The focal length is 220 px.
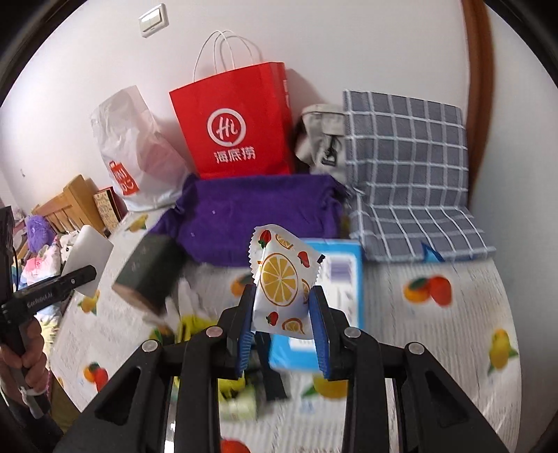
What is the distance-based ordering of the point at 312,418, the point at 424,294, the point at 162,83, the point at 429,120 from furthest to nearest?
the point at 162,83 → the point at 429,120 → the point at 424,294 → the point at 312,418

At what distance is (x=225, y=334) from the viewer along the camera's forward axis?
7.2 centimetres

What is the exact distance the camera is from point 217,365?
0.06 m

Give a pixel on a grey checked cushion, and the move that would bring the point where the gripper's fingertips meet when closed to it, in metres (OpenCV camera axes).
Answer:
[405, 167], offset (0.214, -0.159, 0.195)

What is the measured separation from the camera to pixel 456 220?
0.989 ft

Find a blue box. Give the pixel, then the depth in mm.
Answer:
[344, 275], 226 mm

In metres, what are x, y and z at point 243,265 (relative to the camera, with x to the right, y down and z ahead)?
(-0.061, 0.043, 0.321)

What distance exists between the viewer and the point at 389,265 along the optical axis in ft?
0.95

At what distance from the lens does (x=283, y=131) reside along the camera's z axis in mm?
387

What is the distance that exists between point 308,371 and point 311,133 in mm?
397

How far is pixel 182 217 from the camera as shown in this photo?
1.390ft

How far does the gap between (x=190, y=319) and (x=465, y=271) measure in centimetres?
40.5

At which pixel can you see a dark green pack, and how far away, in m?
(148, 274), 0.268 m

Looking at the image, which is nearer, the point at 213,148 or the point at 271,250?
the point at 271,250

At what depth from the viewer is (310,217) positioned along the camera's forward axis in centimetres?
37.9

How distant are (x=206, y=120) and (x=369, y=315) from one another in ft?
1.49

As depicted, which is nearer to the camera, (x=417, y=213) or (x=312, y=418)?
(x=312, y=418)

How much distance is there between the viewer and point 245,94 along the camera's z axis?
0.33 meters

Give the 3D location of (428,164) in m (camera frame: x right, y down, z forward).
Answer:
(0.268, -0.134, 0.316)

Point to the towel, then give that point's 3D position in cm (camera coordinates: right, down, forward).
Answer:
(258, 216), at (-4.8, -3.8, 40.5)

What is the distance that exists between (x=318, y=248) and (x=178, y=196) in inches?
15.61
